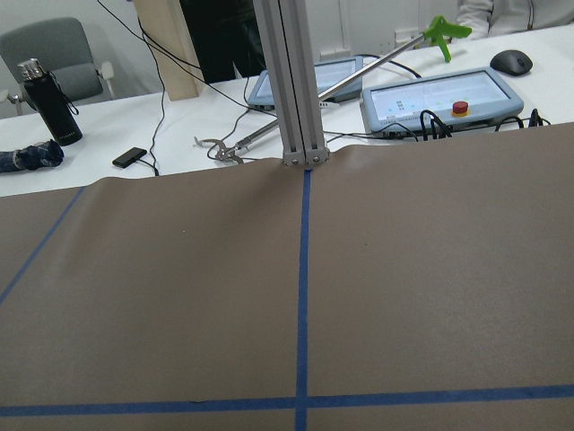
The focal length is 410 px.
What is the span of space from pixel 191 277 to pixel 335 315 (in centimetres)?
16.7

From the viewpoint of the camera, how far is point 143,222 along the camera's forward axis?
0.540m

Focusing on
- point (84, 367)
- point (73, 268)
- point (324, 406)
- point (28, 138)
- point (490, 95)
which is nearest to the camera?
point (324, 406)

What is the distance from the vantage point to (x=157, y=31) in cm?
94.5

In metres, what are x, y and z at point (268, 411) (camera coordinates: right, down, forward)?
(-0.015, 0.163, 0.341)

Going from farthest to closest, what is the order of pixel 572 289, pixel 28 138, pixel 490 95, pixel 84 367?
pixel 28 138 → pixel 490 95 → pixel 84 367 → pixel 572 289

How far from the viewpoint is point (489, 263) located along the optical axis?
40.8 centimetres

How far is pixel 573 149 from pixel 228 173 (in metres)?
0.442

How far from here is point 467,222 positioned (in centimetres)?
45.0

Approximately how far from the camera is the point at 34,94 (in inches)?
35.58

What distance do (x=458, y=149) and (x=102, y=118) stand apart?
2.804ft

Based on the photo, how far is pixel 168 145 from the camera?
0.893 m

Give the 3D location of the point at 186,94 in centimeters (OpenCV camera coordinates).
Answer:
(-25.3, -29.8, 103.6)

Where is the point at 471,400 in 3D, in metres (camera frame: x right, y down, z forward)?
(0.144, 0.145, 0.322)

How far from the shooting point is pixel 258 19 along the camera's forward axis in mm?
481

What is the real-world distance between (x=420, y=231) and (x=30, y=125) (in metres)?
1.041

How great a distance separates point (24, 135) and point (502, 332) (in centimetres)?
111.6

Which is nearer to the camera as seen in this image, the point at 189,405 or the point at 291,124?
the point at 189,405

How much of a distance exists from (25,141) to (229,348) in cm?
89.9

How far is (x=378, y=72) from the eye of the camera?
3.005 ft

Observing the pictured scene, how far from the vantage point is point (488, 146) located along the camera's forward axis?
0.534 m

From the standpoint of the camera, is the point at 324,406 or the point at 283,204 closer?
the point at 324,406
